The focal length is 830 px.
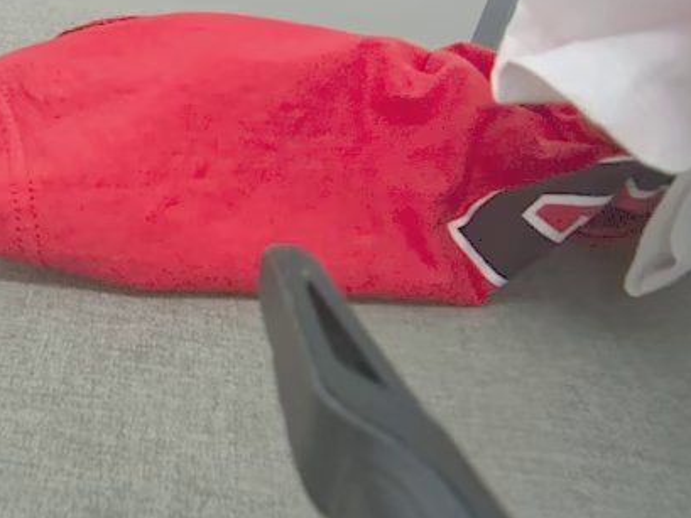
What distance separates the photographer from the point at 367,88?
243mm

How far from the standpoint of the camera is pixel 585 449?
0.225 metres

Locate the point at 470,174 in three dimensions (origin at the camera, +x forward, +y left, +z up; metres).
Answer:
(0.255, -0.035, 0.025)

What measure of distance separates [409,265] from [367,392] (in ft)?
0.524

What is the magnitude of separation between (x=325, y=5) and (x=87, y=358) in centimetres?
56.8

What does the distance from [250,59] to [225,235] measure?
51 mm

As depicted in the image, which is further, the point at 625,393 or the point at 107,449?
the point at 625,393

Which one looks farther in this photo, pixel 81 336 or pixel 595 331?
pixel 595 331

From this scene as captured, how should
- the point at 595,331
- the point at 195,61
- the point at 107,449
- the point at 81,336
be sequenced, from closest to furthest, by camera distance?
the point at 107,449
the point at 81,336
the point at 195,61
the point at 595,331

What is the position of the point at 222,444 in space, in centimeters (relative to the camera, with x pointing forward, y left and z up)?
(19.3, 2.8, -4.3)

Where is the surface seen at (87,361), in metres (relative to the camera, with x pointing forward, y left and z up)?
(0.198, 0.063, -0.026)

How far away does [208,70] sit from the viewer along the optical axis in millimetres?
229

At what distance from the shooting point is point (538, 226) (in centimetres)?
24.3

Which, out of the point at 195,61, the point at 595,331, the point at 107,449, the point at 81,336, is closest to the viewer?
the point at 107,449

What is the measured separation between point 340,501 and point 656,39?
0.566 ft

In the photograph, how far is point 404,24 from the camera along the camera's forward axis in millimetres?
731

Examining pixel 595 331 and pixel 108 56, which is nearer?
pixel 108 56

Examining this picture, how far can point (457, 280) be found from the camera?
0.248 metres

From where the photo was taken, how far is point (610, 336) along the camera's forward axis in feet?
0.854

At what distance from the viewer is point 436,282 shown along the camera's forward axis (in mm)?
245

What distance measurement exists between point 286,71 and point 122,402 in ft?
0.337

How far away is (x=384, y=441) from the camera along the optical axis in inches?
3.08

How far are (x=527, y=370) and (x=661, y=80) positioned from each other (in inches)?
3.17
